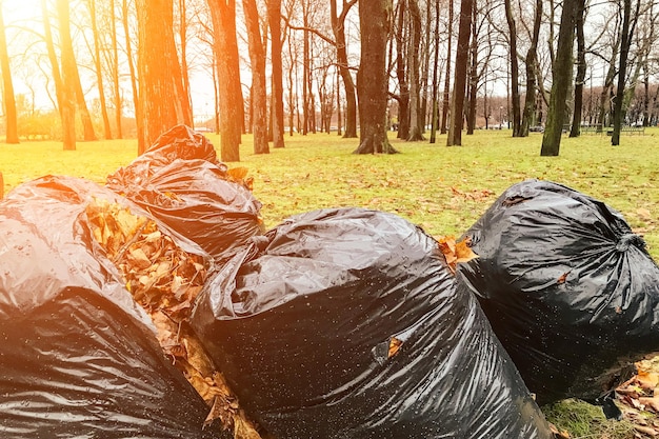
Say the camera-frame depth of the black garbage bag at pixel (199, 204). 2.01 meters
